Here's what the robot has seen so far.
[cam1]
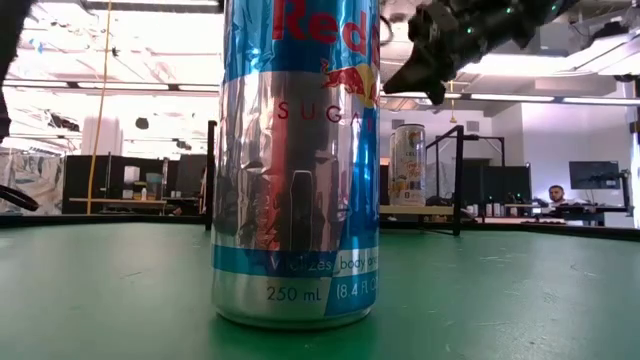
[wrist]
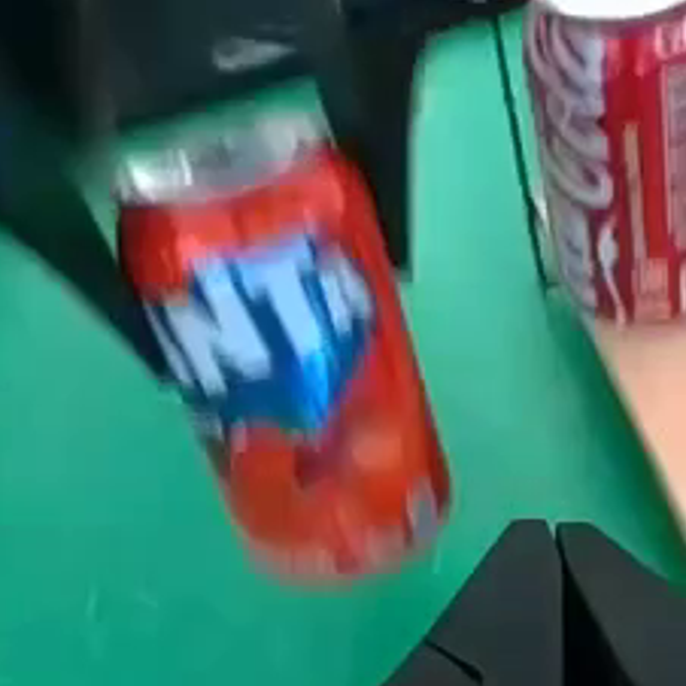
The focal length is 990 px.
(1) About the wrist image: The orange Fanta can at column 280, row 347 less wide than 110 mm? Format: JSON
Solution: {"answer": true}
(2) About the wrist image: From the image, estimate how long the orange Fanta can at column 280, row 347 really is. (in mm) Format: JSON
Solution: {"answer_mm": 120}
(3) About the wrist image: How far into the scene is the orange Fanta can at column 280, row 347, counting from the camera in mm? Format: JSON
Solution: {"answer_mm": 233}
